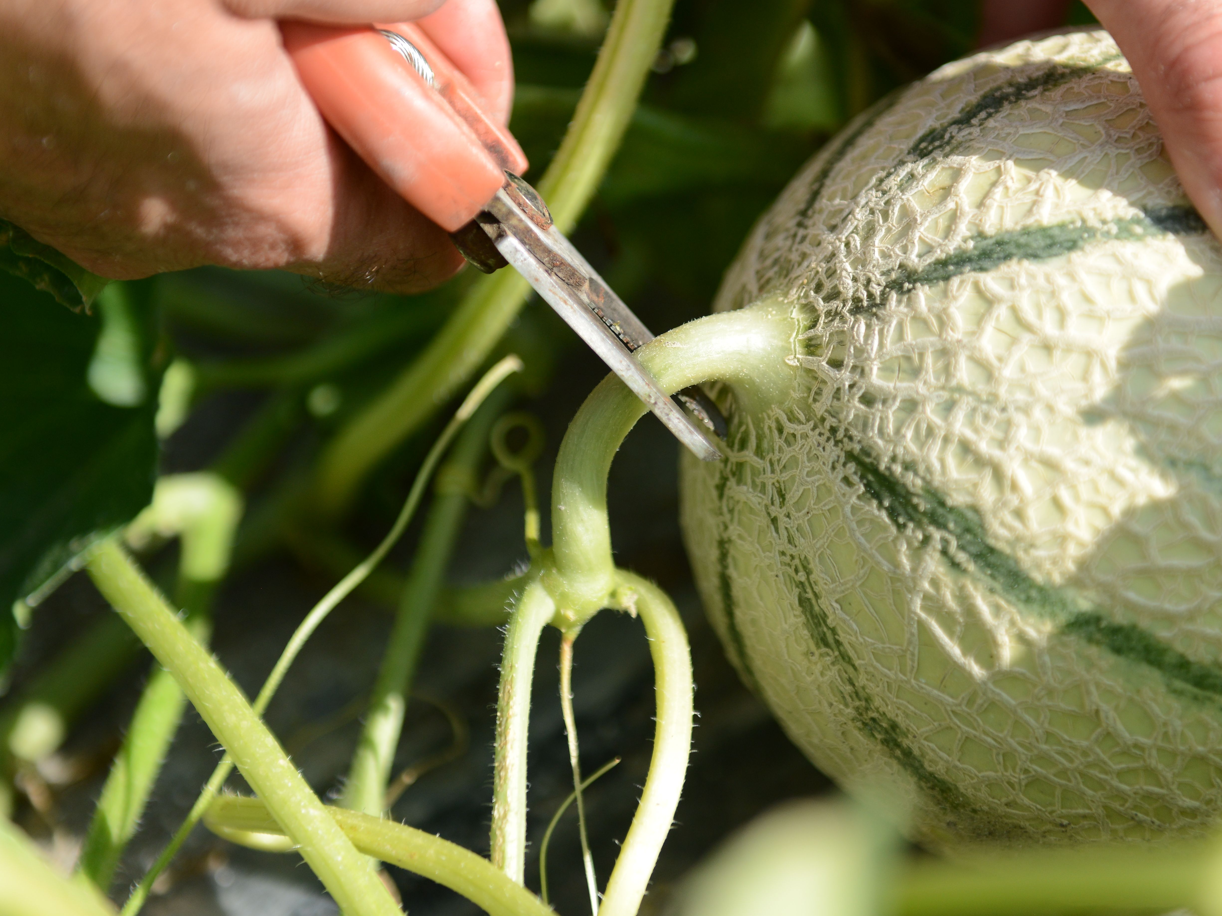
the melon stem at (606, 587) / the spot at pixel (1096, 402) distance (mm): 80
the scissors at (474, 188) z distance from camera (mm): 264
the metal scissor blade at (586, 304) depth value (mm): 274
real distance the metal scissor blade at (586, 304) to the scissors at (474, 188) (mm): 25
depth to the melon stem at (606, 587) (mm): 282
estimated depth of the spot at pixel (920, 655) (mm): 264
the spot at pixel (1070, 705) z-depth (mm): 257
